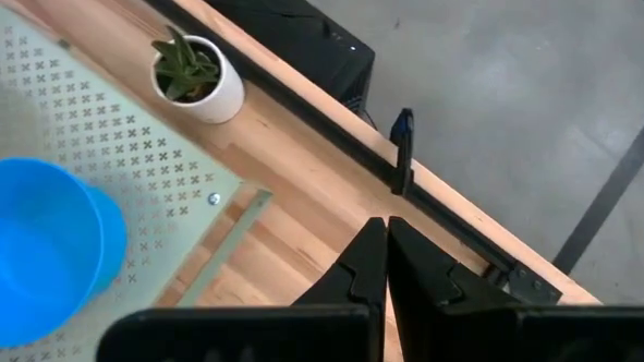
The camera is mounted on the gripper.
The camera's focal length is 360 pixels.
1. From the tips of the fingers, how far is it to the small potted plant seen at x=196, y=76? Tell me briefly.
The small potted plant seen at x=196, y=76 lies roughly 0.315m from the fingertips.
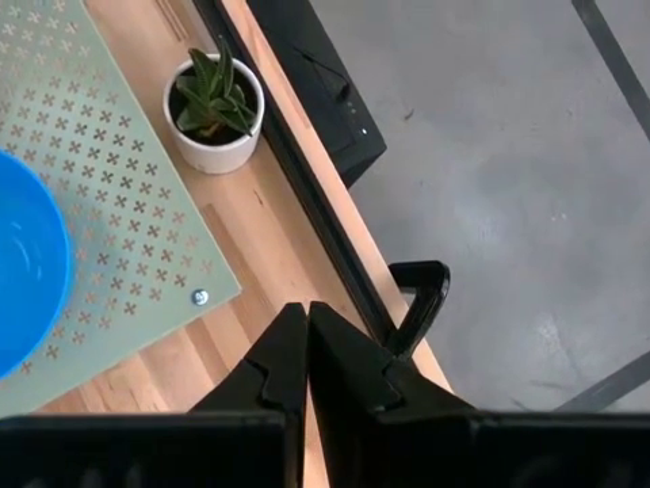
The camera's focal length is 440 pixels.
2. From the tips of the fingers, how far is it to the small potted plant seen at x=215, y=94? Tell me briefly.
The small potted plant seen at x=215, y=94 lies roughly 0.252m from the fingertips.
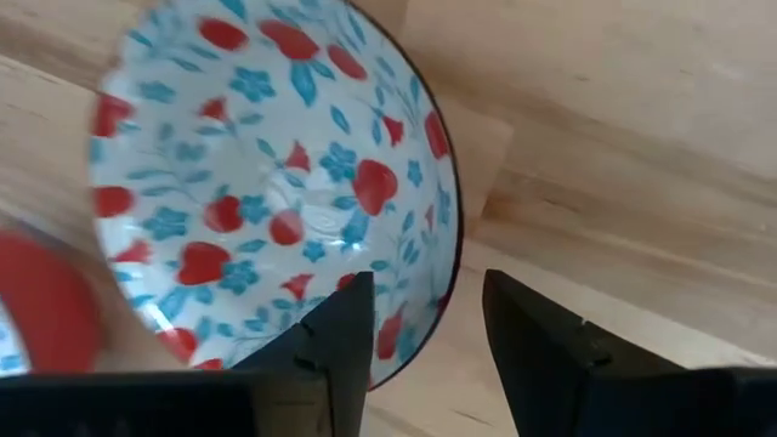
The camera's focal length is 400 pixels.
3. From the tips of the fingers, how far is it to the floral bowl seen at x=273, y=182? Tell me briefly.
The floral bowl seen at x=273, y=182 lies roughly 0.081m from the fingertips.
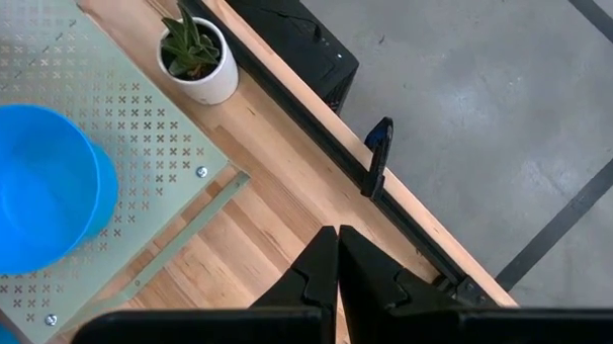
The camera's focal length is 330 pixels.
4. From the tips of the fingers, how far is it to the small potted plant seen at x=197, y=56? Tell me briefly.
The small potted plant seen at x=197, y=56 lies roughly 0.313m from the fingertips.
